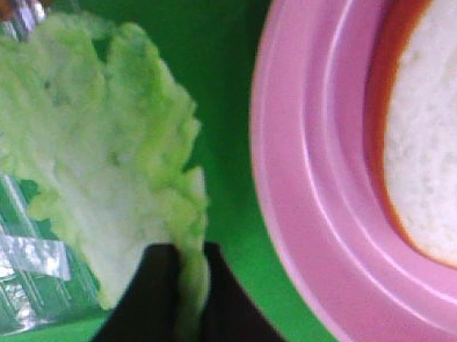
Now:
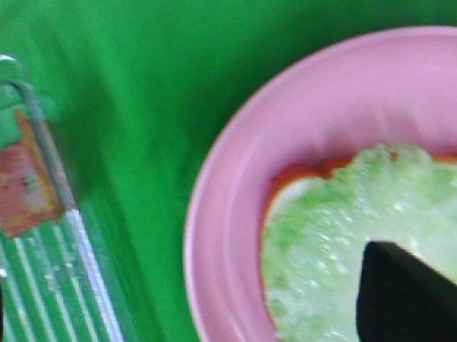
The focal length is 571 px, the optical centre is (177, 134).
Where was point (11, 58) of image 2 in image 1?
out of view
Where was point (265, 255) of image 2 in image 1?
[396, 97]
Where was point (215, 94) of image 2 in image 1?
out of view
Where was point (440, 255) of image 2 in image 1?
out of view
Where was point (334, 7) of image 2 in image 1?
out of view
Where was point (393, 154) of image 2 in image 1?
out of view
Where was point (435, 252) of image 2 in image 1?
out of view
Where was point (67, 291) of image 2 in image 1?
hidden
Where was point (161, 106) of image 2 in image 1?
out of view
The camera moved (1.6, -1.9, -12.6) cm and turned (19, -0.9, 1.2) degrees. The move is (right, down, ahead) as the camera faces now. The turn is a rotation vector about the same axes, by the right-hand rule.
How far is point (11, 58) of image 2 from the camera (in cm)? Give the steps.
Same point in image 1: out of view, so can't triangulate
Depth ≈ 29.4 cm
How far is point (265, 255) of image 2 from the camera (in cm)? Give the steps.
Same point in image 1: (396, 97)
Lens distortion: small
With the camera's turn undone = (396, 97) rotated by (-19, 0.9, -1.2) degrees = (415, 286)
Disparity in x = 415 - 265 = 150 px
Pixels from centre = 415 - 177 = 238 px
Depth = (focal length × move right - pixels from centre × move ahead) / disparity = (571 × 1.6 - 238 × (-12.6)) / 150 = (913.6 - (-2998.8)) / 150 = 3912.4 / 150 = 26.1 cm
